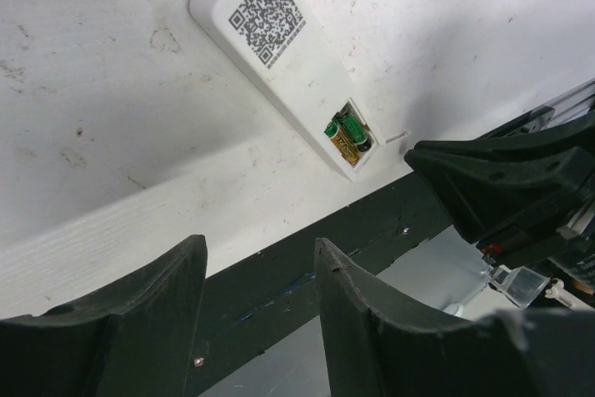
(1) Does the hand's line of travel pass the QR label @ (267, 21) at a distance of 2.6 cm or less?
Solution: nope
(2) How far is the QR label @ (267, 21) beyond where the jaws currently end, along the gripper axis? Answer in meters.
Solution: roughly 0.061 m
